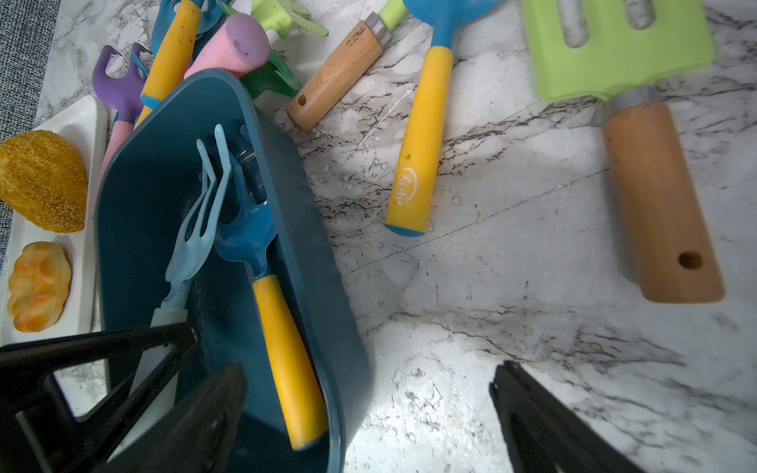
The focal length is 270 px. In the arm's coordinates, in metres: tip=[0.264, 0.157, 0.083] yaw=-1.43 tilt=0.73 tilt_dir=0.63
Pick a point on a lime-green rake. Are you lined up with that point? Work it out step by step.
Lime-green rake: pixel (611, 69)
Spot straight below the gripper: (417, 337)
Gap right in the image ≈ 0.106 m
Gap up in the image ≈ 0.132 m
Image right, in the arm's axes = (cos(yaw), sin(yaw)) = (cos(-1.43), sin(-1.43)) = (0.140, -0.990)
Image up, in the arm's axes = (-sin(yaw), cos(yaw)) = (0.990, 0.140)
Move = gap right × image right + gap up × image up = 0.106 × (0.140, -0.990) + 0.132 × (0.990, 0.140) = (0.146, -0.086) m
New position = tip + move = (0.264, 0.157) + (0.146, -0.086) = (0.410, 0.071) m
Length of the move = √(0.146² + (-0.086)²) = 0.169 m
Lined up (within 0.02 m)? 0.169 ≥ 0.02, so no
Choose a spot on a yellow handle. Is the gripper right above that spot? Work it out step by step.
Yellow handle: pixel (411, 196)
Spot straight below the gripper: (417, 337)
Gap right in the image ≈ 0.004 m
Gap up in the image ≈ 0.076 m
Image right, in the arm's axes = (cos(yaw), sin(yaw)) = (cos(-1.43), sin(-1.43)) = (0.140, -0.990)
Image up, in the arm's axes = (-sin(yaw), cos(yaw)) = (0.990, 0.140)
Move = gap right × image right + gap up × image up = 0.004 × (0.140, -0.990) + 0.076 × (0.990, 0.140) = (0.076, 0.007) m
New position = tip + move = (0.264, 0.157) + (0.076, 0.007) = (0.340, 0.164) m
Length of the move = √(0.076² + 0.007²) = 0.076 m
Lined up (within 0.02 m)? 0.076 ≥ 0.02, so no
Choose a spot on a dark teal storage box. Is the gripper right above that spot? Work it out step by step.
Dark teal storage box: pixel (151, 184)
Spot straight below the gripper: (417, 337)
Gap right in the image ≈ -0.214 m
Gap up in the image ≈ 0.104 m
Image right, in the arm's axes = (cos(yaw), sin(yaw)) = (cos(-1.43), sin(-1.43)) = (0.140, -0.990)
Image up, in the arm's axes = (-sin(yaw), cos(yaw)) = (0.990, 0.140)
Move = gap right × image right + gap up × image up = -0.214 × (0.140, -0.990) + 0.104 × (0.990, 0.140) = (0.073, 0.226) m
New position = tip + move = (0.264, 0.157) + (0.073, 0.226) = (0.337, 0.383) m
Length of the move = √(0.073² + 0.226²) = 0.237 m
Lined up (within 0.02 m)? 0.237 ≥ 0.02, so no
